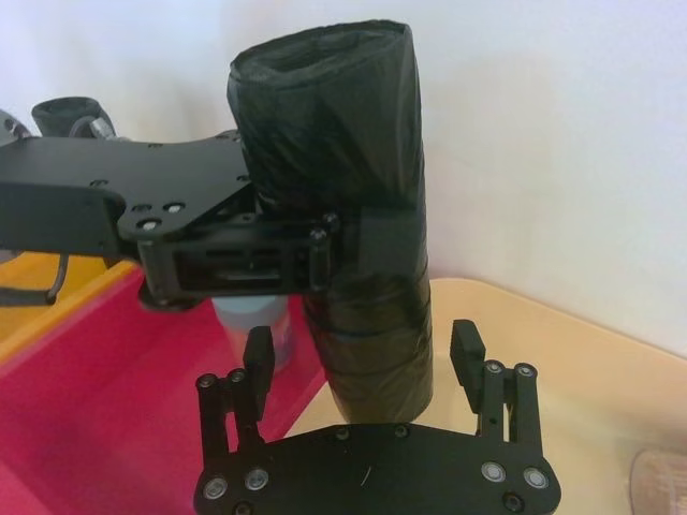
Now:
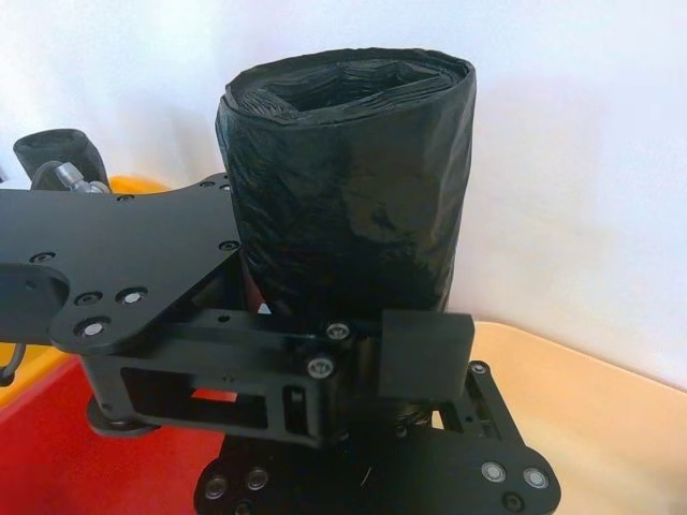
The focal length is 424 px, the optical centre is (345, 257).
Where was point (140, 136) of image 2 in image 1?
[146, 107]
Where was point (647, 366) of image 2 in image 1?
[599, 317]
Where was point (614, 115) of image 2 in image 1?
[566, 88]
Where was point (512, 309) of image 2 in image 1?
[484, 268]
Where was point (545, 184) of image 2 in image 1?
[510, 150]
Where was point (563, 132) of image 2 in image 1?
[524, 103]
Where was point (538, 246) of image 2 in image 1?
[505, 208]
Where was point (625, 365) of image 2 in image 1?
[581, 317]
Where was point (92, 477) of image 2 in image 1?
[106, 412]
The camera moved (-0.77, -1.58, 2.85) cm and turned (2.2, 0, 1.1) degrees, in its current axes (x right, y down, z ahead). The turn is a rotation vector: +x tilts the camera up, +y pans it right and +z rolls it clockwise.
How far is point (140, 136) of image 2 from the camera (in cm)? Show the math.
In image 1: (146, 107)
Lens distortion: small
Without the rotation = (146, 107) rotated by (-2.2, 0, -1.1) degrees = (146, 129)
Disparity in y = 129 - 136 = -7 px, too small to triangulate
Estimated depth: about 39.8 cm
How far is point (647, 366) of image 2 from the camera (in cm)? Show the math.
In image 1: (599, 317)
Lens distortion: small
Without the rotation = (599, 317) rotated by (-2.2, 0, -1.1) degrees = (602, 329)
Disparity in x = 602 - 647 = -45 px
Pixels from centre = 602 - 345 = 257 px
Depth = (focal length * move right - pixels from centre * move ahead) / disparity = (424 * (-0.77) - 257 * 2.85) / (-45) = (-326.48 - 732.45) / (-45) = -1058.93 / (-45) = 23.5 cm
